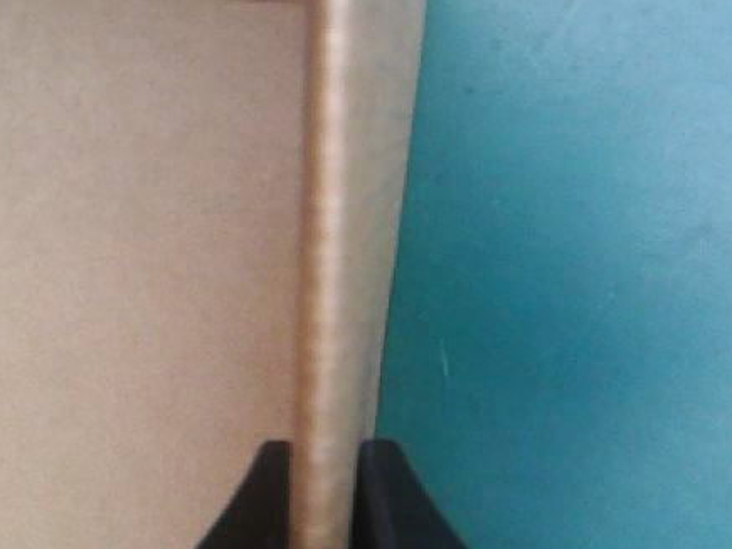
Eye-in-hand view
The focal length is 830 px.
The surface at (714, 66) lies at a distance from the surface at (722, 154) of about 1.6 cm.
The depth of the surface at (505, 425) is 17.9 cm.
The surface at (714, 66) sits 15.9 cm from the camera.
